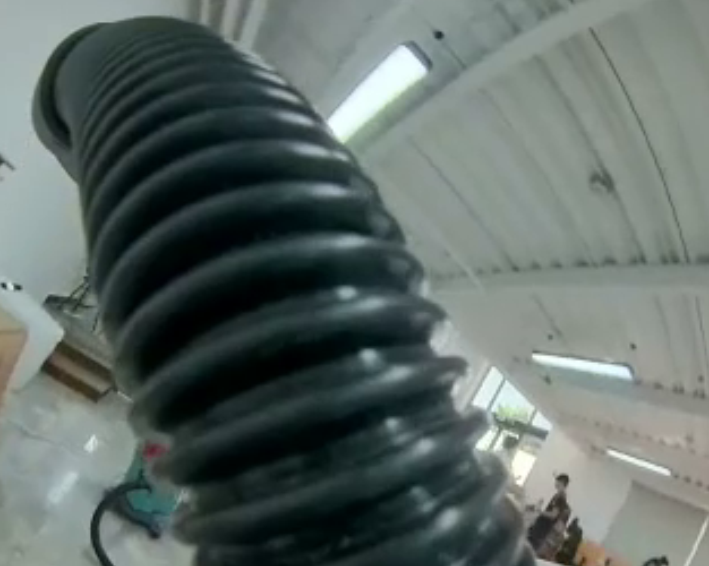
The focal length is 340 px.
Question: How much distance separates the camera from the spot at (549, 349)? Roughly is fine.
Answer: Around 376 centimeters.

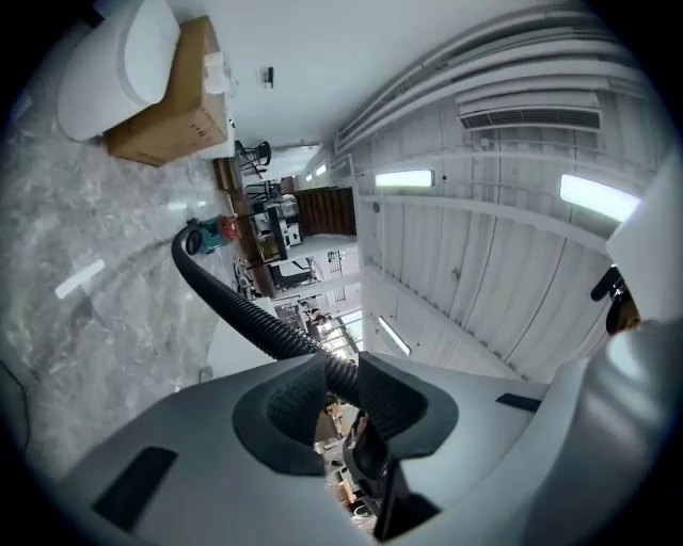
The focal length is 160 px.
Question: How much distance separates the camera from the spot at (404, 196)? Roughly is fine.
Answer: Around 219 centimeters.

